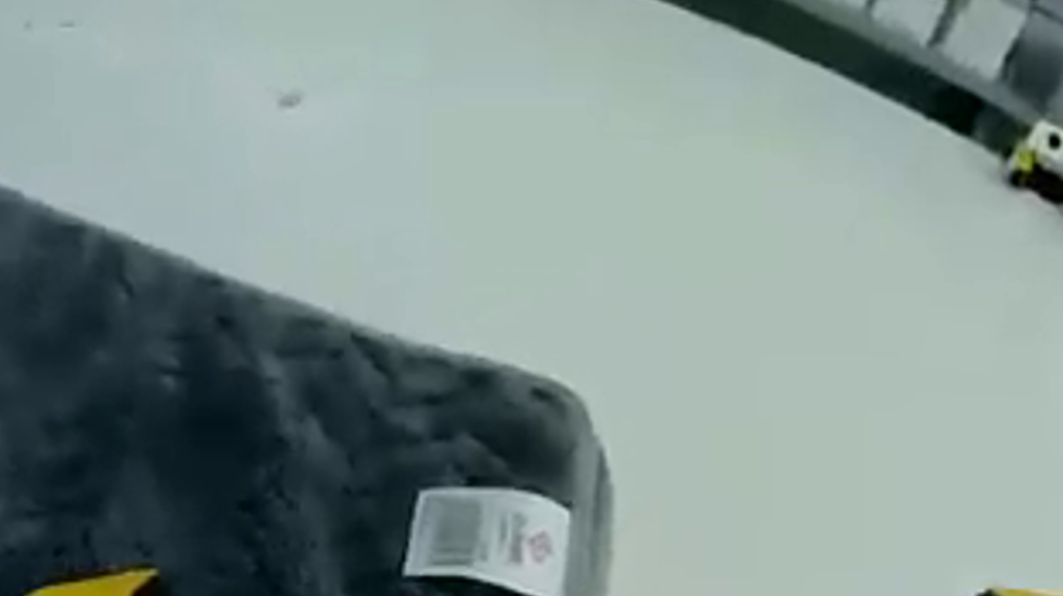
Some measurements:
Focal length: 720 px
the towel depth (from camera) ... 183 millimeters
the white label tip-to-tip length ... 46 millimeters
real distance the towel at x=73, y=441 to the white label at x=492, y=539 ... 133 millimeters
